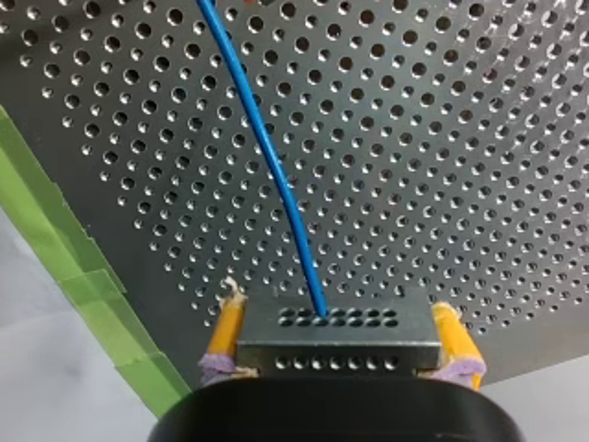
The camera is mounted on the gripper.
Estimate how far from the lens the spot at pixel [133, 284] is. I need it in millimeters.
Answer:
roughly 420 mm
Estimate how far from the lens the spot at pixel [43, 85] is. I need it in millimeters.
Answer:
roughly 340 mm
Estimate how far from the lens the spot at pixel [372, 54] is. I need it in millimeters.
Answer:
roughly 335 mm
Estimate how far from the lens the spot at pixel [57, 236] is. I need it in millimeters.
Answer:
roughly 397 mm
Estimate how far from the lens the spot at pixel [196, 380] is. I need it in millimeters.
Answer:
roughly 475 mm
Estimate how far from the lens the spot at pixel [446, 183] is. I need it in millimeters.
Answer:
roughly 379 mm
